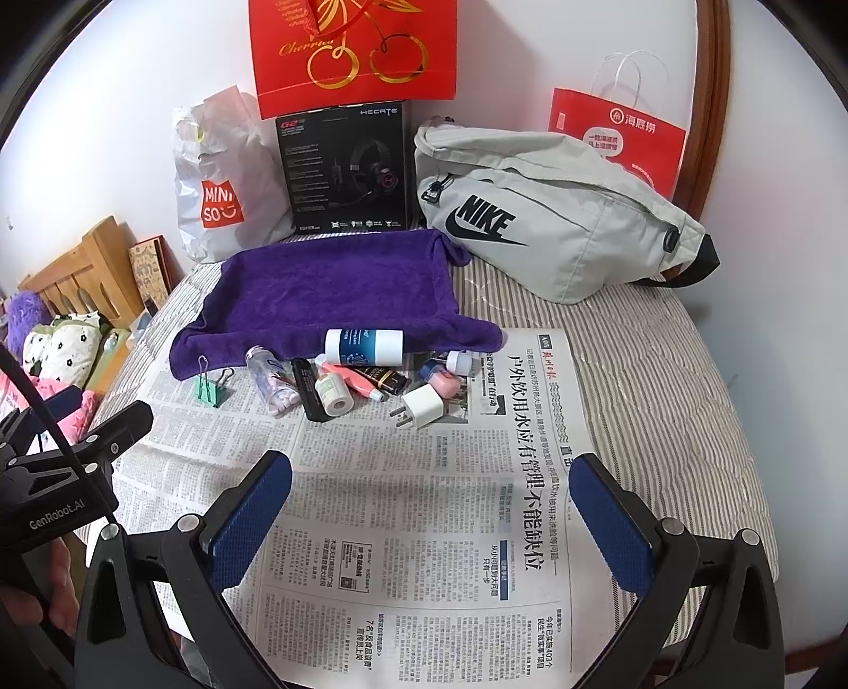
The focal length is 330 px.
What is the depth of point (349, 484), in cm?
24.4
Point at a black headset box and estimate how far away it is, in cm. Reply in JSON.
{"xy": [349, 168], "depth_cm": 44.8}
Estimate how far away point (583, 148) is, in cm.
31.2
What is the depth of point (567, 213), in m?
0.324
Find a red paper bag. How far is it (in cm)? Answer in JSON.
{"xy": [634, 140], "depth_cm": 35.3}
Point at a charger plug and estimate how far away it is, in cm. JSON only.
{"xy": [422, 407], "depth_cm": 27.7}
